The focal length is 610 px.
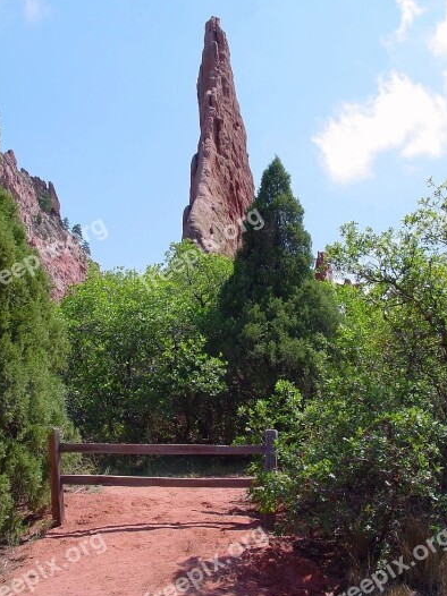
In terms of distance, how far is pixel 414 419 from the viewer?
5633 mm

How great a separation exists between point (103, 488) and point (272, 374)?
488 centimetres

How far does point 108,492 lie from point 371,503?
4.18 meters

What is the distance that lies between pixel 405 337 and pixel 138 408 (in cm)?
681

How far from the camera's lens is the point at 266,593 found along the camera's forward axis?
5743 mm

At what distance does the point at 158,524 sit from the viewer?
24.2 feet

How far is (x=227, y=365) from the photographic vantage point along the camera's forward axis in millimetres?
13000

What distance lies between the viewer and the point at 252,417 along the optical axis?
8.54 meters

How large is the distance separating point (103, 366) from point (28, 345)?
556 centimetres

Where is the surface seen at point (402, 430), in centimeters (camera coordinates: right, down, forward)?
(166, 123, 566)

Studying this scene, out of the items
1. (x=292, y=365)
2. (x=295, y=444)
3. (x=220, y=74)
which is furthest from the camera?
(x=220, y=74)

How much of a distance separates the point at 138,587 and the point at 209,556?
0.89 m

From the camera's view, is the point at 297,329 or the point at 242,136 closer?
the point at 297,329

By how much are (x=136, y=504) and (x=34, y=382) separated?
2.23 metres

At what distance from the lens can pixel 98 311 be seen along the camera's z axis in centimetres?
1344

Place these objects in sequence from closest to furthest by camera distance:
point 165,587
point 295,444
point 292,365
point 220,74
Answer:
point 165,587 < point 295,444 < point 292,365 < point 220,74

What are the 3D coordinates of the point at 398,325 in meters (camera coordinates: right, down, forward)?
(2.02, 0.32, 6.98)

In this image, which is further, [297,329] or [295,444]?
[297,329]

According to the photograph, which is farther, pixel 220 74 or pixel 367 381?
pixel 220 74

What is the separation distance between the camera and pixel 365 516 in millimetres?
5857

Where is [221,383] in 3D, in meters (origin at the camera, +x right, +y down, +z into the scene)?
(-0.03, 1.75, 12.48)

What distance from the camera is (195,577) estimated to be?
581 centimetres

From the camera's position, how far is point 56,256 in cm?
5553
